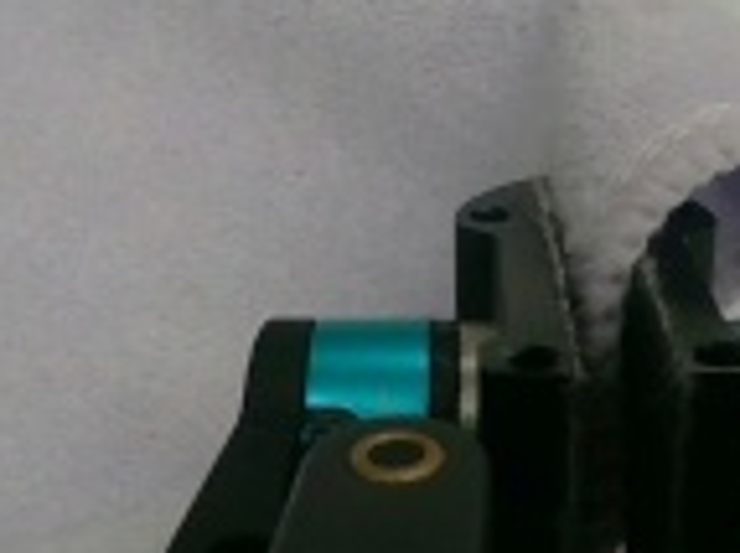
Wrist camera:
(1) The surface at <121, 498> to the surface at <639, 209>, how far?
Solution: 6.3 cm
(2) Depth reading at the surface at <121, 498>?
Solution: 12.2 cm
(3) How much distance lies between the surface at <183, 400> and the surface at <375, 369>, point to point?
Solution: 5.1 cm
(4) How far does the camera sit from the surface at <375, 369>?
Solution: 8.5 cm
(5) How far does the surface at <194, 323> lie from the point of view of this shot?
Solution: 13.6 cm
(6) Compute the depth of the surface at <266, 111> in camera coordinates.
Solution: 15.7 cm
(7) what is distance of the surface at <183, 400> to the camera
Solution: 13.0 cm
